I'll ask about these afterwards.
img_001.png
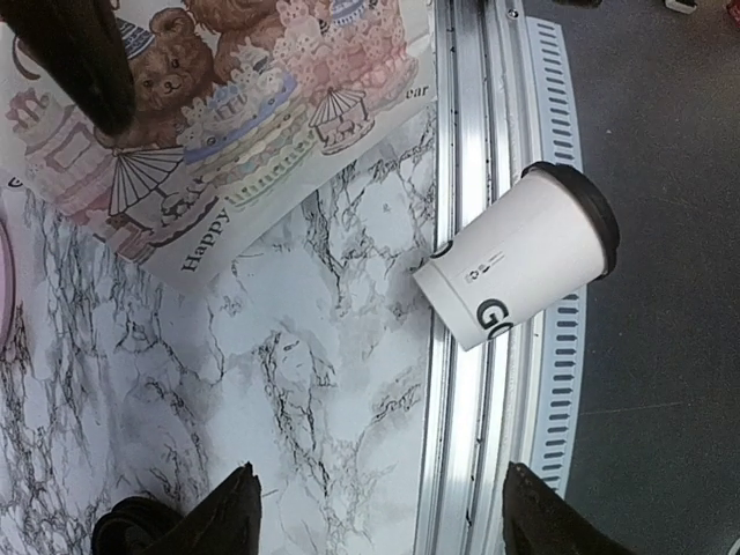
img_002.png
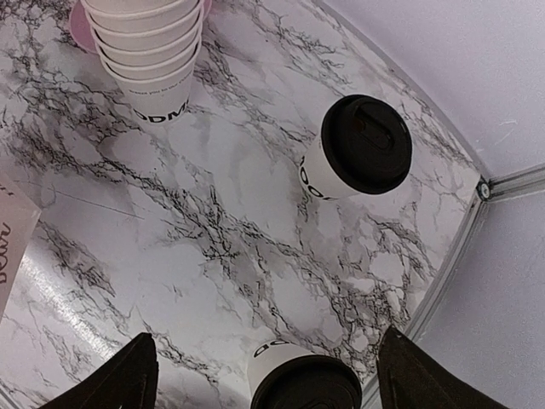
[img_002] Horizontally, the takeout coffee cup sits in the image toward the left.
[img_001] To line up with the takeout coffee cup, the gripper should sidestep right.
